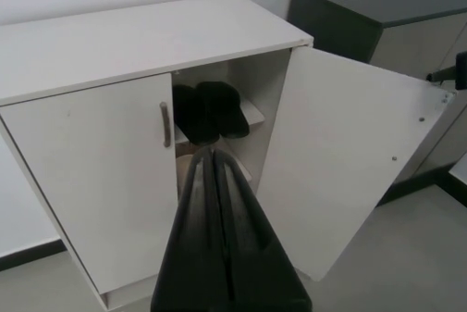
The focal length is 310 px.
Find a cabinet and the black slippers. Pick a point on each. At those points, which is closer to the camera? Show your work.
Cabinet: at (143, 42), depth: about 48.5 cm
Black slippers: at (212, 106), depth: about 69.8 cm
Compare the depths: 48.5 < 69.8
Closer to the camera: cabinet
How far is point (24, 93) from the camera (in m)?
0.386
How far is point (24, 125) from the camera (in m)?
0.415
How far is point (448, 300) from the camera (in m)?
1.105
